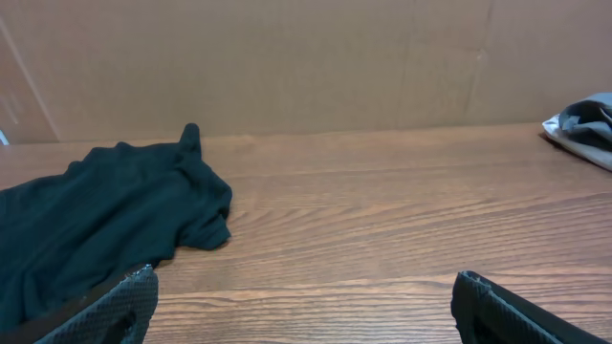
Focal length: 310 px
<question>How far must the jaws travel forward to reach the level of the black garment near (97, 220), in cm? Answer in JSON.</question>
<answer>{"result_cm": 20.6}</answer>
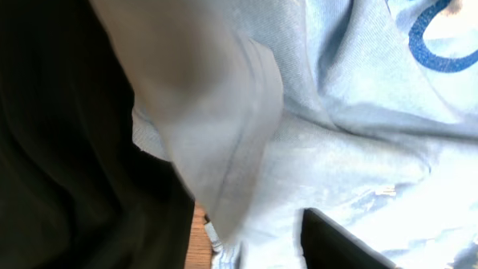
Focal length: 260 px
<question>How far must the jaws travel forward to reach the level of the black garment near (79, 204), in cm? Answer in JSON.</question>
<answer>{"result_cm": 5.3}</answer>
